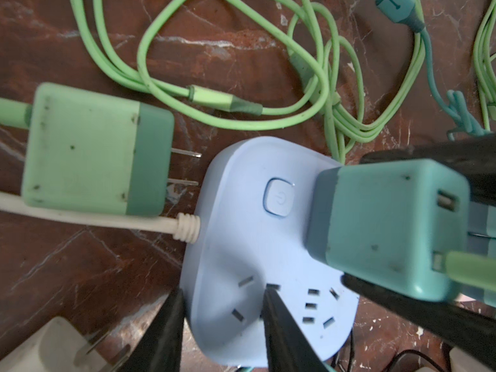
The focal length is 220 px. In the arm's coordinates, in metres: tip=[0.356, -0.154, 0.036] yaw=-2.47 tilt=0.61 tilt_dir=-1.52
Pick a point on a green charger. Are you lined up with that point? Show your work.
Green charger: pixel (99, 140)
Where the gripper would land, going straight down: (222, 302)
Error right in the image: about -0.047 m
Error up in the image: about 0.063 m
Image right, in the arm's axes = (cos(yaw), sin(yaw)) = (cos(-2.47), sin(-2.47)) = (-0.783, -0.622)
Image up, in the arm's axes = (-sin(yaw), cos(yaw)) = (0.622, -0.783)
Move = error right * image right + error up * image up = -0.047 * (-0.783, -0.622) + 0.063 * (0.622, -0.783) = (0.076, -0.020) m
Goal = tip + move = (0.356, -0.154) + (0.076, -0.020) = (0.432, -0.174) m
Distance to move = sqrt(0.076^2 + (-0.020)^2) = 0.079 m
Lined up (within 0.02 m)? 0.079 >= 0.02, so no
